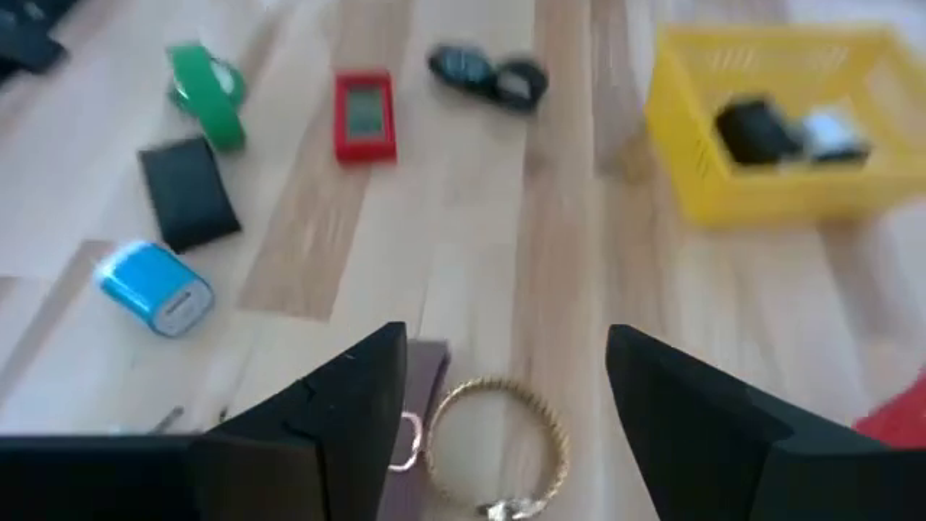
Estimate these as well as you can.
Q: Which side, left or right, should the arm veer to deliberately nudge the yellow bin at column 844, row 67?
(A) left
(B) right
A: (B) right
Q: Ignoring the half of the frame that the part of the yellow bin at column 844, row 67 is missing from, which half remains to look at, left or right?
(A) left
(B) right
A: (B) right
